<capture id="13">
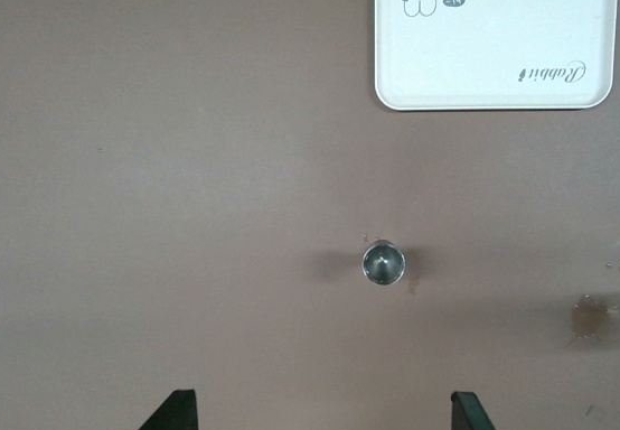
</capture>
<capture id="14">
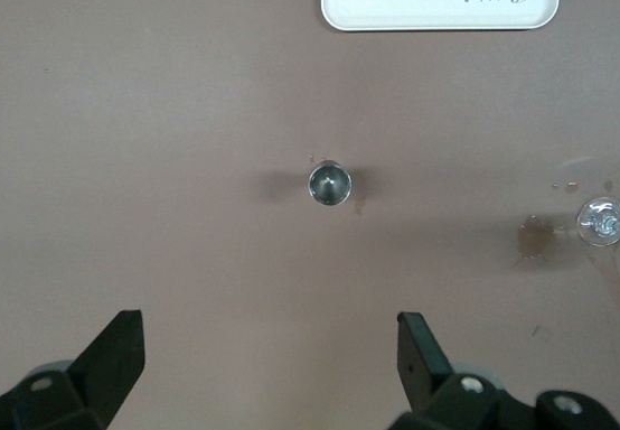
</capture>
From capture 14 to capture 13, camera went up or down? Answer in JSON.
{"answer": "up"}

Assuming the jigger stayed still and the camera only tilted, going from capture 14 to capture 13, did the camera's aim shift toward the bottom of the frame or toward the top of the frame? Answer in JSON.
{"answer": "toward the top of the frame"}

